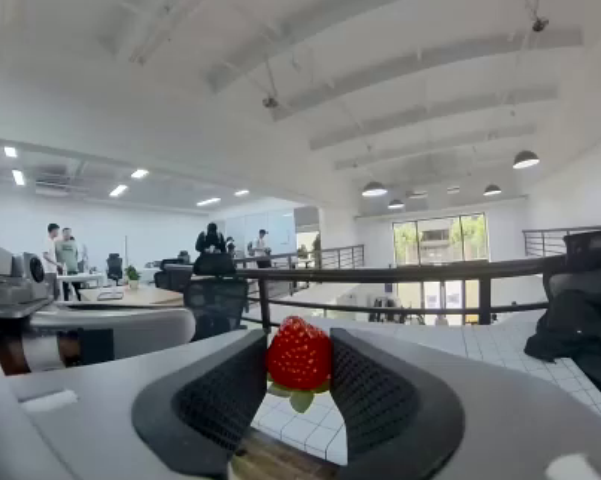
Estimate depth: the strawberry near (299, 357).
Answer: 9.9 cm.
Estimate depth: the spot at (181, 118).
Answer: 270.5 cm.
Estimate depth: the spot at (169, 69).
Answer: 222.1 cm.
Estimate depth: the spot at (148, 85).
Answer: 223.5 cm.
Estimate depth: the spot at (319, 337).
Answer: 10.2 cm.
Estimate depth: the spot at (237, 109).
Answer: 339.8 cm.
